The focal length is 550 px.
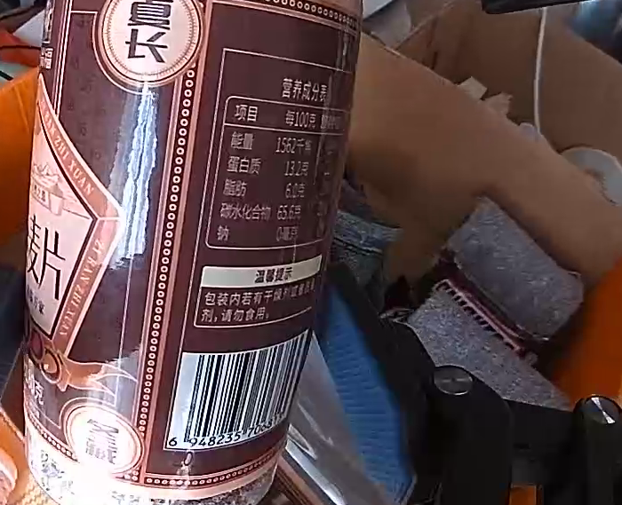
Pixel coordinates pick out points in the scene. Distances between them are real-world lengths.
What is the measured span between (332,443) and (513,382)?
0.081 metres

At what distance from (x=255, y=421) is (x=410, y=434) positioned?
35 millimetres

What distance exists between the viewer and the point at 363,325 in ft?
0.337

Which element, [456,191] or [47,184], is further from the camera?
[456,191]

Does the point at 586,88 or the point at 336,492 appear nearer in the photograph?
the point at 336,492

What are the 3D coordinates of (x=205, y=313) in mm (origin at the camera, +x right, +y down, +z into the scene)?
(-17, 10, 89)

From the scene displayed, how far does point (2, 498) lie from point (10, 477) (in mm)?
11

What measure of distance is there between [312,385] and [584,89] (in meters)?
0.418

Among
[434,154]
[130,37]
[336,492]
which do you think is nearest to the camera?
[130,37]

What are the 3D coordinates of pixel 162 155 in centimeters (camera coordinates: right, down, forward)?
(-2.2, -1.4, 7.9)

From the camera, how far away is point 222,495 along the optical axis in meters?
0.106

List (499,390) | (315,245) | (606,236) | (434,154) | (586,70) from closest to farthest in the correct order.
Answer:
(315,245)
(499,390)
(606,236)
(434,154)
(586,70)

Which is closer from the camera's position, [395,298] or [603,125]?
[395,298]

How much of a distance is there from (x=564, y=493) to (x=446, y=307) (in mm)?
155

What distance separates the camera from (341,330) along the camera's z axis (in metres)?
0.107

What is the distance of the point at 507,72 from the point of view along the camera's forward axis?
50.5cm

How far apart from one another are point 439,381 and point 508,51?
487mm

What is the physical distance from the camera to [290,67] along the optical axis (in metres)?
0.081

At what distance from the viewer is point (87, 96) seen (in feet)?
0.253

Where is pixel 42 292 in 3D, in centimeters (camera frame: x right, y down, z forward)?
(-4.7, 0.9, 9.0)

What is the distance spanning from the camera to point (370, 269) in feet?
0.876

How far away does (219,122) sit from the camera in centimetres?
7.9

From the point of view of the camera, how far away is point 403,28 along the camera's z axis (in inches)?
31.34
